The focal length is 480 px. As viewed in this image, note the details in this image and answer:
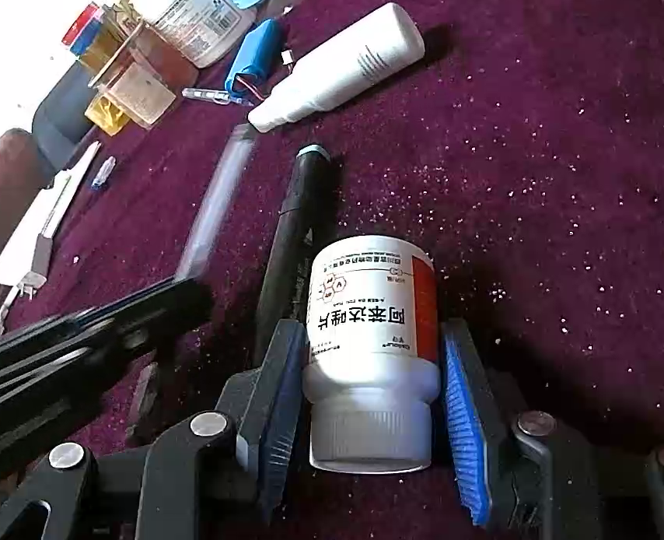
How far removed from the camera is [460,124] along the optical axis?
167 mm

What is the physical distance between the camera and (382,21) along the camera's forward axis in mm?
187

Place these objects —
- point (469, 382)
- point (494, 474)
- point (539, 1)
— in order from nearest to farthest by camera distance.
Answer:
point (494, 474) < point (469, 382) < point (539, 1)

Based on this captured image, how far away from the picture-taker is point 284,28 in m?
0.336

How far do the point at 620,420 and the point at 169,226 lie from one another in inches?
10.77

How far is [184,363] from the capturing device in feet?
0.685

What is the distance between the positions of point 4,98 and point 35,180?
0.431 m

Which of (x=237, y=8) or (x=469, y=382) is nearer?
(x=469, y=382)

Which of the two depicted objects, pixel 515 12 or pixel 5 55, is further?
pixel 5 55

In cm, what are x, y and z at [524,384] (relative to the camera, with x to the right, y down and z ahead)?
(4.7, 3.0, 11.1)

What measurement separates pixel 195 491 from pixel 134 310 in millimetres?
110

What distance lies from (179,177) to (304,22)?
0.477 ft

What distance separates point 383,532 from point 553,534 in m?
0.070

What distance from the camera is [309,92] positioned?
8.45 inches

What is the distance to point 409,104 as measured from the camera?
0.193 meters

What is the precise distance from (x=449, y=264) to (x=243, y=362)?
0.089 metres

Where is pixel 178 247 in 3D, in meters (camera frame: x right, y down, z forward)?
(-0.090, -0.012, 0.271)

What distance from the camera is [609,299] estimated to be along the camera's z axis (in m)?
0.104

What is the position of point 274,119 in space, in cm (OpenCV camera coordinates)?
(-3.0, -7.6, 23.4)

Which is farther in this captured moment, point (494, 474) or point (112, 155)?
point (112, 155)

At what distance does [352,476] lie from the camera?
12.9cm

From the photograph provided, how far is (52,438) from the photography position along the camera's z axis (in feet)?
0.331

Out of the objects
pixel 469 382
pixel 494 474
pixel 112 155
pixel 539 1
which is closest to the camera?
pixel 494 474
